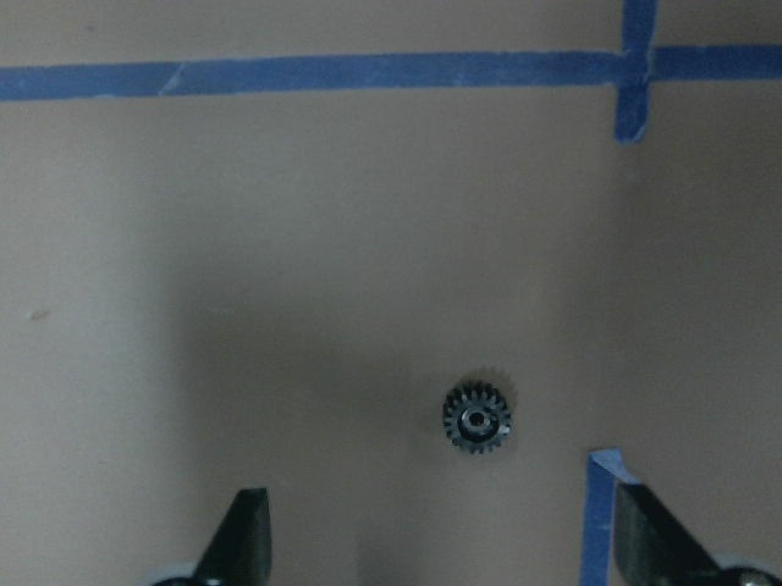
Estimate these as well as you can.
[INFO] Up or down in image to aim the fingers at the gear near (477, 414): Up
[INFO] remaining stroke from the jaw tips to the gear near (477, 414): 3.1 cm
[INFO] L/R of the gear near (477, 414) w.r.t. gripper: Right
